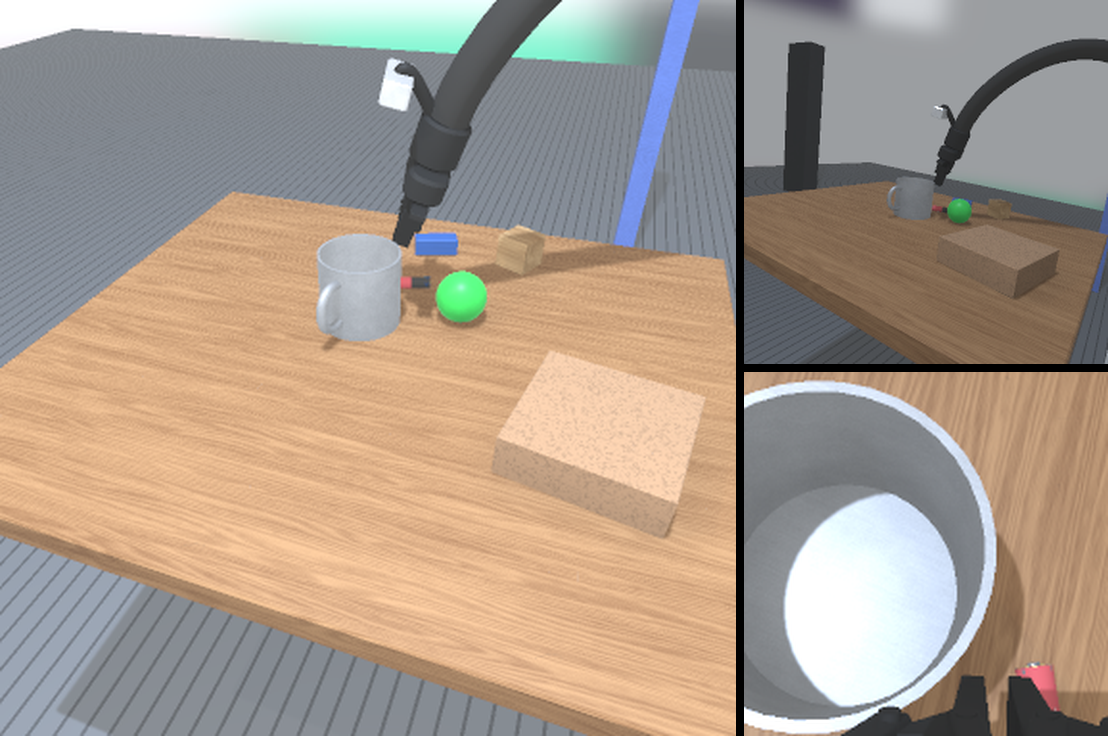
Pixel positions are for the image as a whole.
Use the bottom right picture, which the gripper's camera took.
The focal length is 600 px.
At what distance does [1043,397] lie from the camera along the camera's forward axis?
0.257 m

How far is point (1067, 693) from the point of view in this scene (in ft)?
0.761

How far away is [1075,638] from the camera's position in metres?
0.236

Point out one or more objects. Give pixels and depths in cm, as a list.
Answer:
- mug (807,555): 23.5 cm

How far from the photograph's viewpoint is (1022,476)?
0.249 meters

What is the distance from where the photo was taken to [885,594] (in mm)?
233

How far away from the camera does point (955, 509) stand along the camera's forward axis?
0.190 m
